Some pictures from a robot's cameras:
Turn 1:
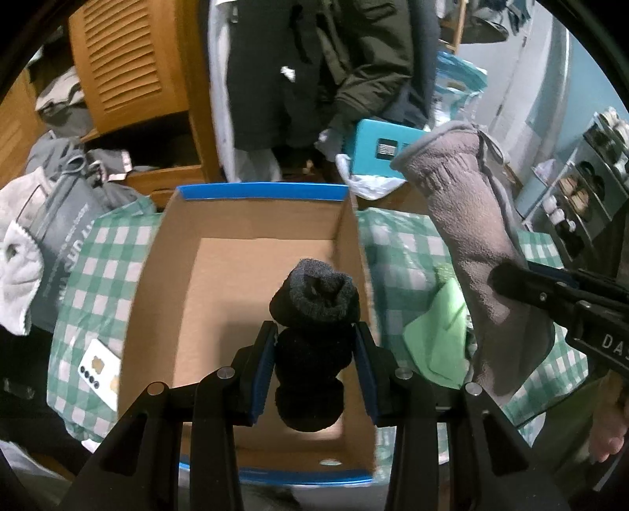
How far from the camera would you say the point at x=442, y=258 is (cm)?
The camera is 37.4 cm from the point at x=442, y=258.
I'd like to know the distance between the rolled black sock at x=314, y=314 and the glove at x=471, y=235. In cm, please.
Approximately 9.7 cm.
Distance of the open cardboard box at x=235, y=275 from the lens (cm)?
33.4 cm.
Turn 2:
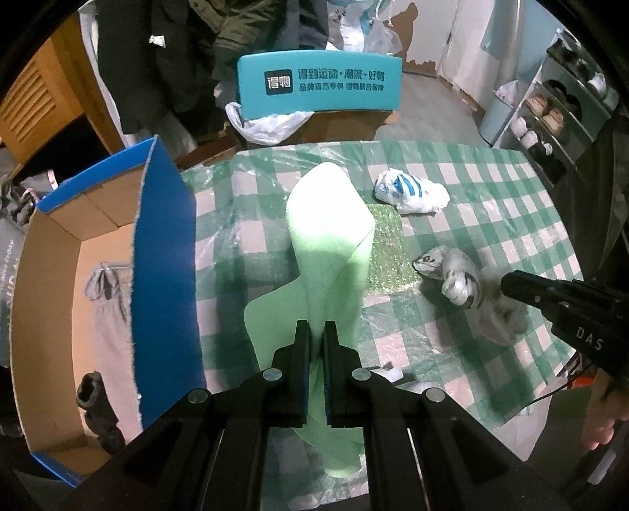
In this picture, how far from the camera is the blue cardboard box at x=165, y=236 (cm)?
Maybe 17.0 cm.
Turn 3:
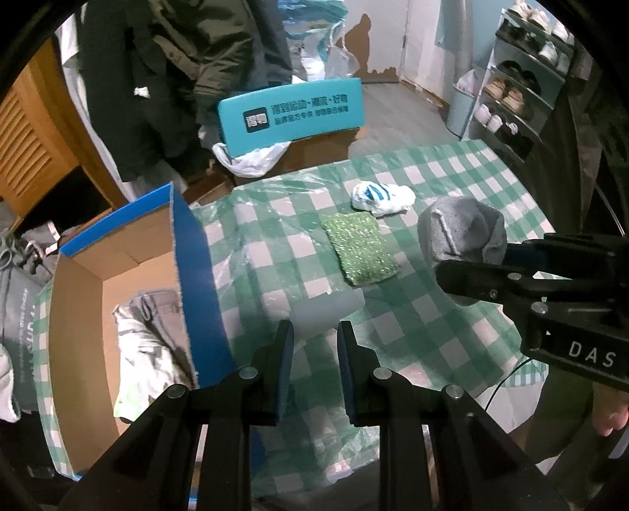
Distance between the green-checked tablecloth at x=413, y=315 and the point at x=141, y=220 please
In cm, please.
Around 36.1 cm, point to point.
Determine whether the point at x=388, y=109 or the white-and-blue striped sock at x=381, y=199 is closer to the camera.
The white-and-blue striped sock at x=381, y=199 is closer.
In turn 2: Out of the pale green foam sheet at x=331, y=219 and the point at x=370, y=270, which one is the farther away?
My answer is the point at x=370, y=270.
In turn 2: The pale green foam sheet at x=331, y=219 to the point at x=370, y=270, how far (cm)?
Estimated: 12.7 cm.
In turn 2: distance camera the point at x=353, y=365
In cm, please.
That's 8.4 cm.
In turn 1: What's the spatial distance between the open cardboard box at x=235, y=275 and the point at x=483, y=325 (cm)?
Close to 30.6 cm.
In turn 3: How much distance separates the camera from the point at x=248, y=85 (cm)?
41.9 cm.
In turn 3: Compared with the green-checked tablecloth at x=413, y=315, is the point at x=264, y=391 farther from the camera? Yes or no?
No.
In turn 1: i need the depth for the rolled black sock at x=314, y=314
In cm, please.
Close to 9.7 cm.
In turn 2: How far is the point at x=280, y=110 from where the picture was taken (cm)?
Estimated at 39.6 cm.
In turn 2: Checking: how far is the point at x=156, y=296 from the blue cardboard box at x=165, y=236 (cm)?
They're about 5.7 cm apart.
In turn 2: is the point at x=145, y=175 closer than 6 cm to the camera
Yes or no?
No.
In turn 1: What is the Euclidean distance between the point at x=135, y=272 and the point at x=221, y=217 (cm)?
It's about 18.8 cm.
